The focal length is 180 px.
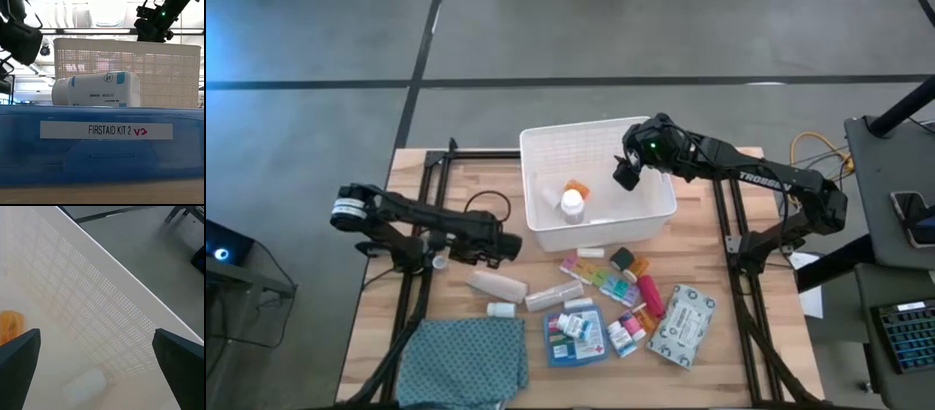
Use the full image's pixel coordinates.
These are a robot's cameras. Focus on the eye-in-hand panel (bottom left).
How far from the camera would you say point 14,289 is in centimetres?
36.4

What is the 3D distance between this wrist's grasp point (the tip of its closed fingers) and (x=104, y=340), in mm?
185

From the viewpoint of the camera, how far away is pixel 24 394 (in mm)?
82

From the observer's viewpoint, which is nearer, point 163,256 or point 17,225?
point 17,225

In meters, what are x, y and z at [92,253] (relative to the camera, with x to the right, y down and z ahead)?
(-0.012, -0.065, 0.220)

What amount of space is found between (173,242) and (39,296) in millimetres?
2426

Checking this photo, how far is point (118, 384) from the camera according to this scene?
0.318 metres

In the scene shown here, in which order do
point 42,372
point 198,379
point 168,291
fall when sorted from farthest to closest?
point 168,291
point 42,372
point 198,379

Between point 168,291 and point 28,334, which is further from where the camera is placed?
point 168,291

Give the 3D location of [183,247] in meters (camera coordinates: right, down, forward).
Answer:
(1.024, -0.773, 2.435)

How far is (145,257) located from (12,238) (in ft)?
6.218

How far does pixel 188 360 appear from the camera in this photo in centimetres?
8.1

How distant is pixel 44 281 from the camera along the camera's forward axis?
31.4 centimetres

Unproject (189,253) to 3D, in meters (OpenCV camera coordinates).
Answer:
(1.080, -0.677, 2.407)

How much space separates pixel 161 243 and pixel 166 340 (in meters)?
2.439

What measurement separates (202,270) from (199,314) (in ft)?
2.162

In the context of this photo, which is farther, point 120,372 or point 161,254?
point 161,254

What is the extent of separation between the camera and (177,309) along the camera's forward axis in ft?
6.037

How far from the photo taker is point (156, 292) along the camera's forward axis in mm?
1845

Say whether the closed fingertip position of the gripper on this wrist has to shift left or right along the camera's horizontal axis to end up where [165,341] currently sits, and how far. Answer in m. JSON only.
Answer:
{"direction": "right", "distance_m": 0.032}

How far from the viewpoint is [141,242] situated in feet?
7.069

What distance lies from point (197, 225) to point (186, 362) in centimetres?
335.6

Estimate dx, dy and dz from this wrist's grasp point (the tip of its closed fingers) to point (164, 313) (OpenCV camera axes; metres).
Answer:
(0.066, -0.012, 0.092)

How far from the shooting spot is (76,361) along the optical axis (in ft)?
1.113

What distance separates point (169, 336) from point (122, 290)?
5.01 inches

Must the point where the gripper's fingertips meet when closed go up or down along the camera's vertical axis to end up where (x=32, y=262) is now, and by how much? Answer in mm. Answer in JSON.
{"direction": "up", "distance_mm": 97}

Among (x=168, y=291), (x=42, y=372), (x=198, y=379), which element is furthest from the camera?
(x=168, y=291)
